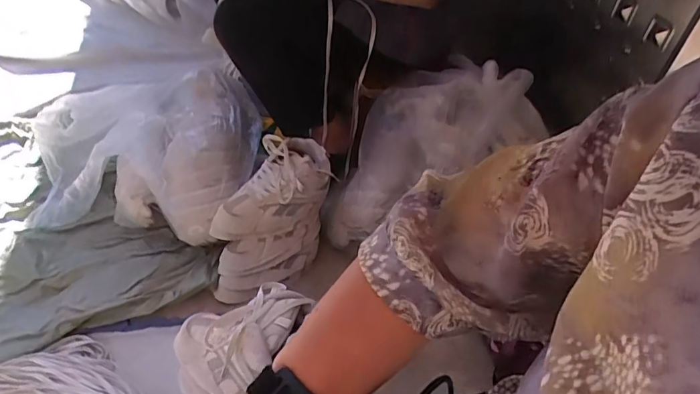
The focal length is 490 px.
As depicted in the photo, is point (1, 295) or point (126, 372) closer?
point (126, 372)

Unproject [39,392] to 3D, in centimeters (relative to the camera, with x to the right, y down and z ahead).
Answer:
(-48.8, 30.7, 77.0)

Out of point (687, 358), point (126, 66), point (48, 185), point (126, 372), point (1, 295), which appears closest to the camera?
point (687, 358)

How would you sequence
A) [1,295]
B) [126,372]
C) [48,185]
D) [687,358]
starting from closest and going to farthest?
[687,358] < [126,372] < [1,295] < [48,185]

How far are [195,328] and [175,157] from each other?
1.562ft

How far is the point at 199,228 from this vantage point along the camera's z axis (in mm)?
983

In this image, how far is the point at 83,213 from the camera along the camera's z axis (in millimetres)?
1107

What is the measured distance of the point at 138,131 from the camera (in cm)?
102.9

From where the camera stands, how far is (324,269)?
1.074 meters

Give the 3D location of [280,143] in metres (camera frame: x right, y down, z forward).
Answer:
(-0.133, -0.102, 0.940)

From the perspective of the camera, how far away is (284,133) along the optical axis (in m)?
1.271

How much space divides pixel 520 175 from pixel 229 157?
907 millimetres

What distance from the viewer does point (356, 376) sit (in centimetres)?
29.4

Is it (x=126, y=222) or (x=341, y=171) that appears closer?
(x=126, y=222)

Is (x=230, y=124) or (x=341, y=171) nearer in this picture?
(x=230, y=124)

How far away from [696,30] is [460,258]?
475 millimetres

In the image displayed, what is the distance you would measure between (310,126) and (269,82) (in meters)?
0.176

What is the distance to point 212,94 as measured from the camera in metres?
1.188

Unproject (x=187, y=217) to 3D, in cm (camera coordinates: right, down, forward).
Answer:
(-32.4, 4.1, 97.9)

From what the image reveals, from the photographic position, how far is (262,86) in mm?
1159

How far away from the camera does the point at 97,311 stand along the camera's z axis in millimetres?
934

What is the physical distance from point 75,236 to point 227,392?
0.691 metres

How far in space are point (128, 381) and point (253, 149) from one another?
570 mm
